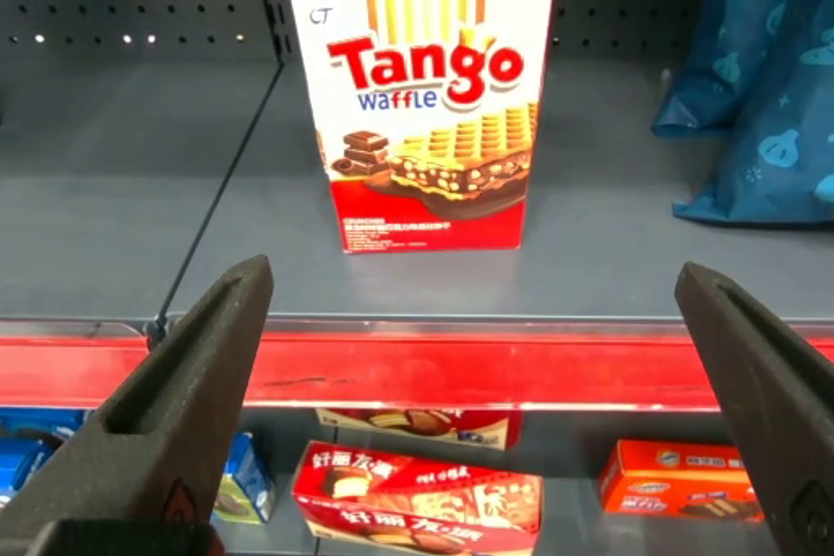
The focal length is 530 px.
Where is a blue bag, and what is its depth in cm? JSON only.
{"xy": [737, 26], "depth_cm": 31.0}
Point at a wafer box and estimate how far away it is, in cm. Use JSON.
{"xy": [664, 479], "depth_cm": 51.0}
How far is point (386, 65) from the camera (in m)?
0.205
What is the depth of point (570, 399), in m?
0.255
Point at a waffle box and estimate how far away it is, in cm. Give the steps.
Location: (422, 65)
Edge pixels: (317, 126), (536, 126)
Size in the image = 536 − 317 = 219 px
Actual size ≈ 9.3 cm
Depth = focal length × actual size / size in the image = 530 × 9.3 / 219 = 22.5 cm
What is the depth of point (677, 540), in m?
0.556
